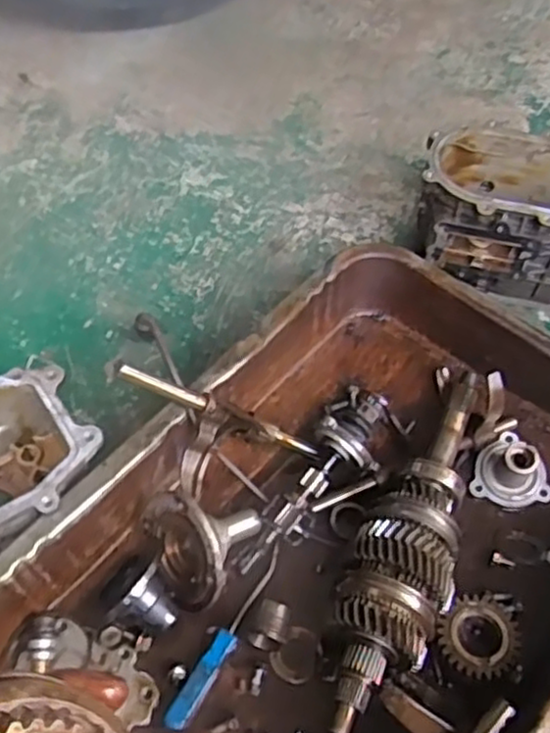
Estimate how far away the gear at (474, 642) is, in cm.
67.3
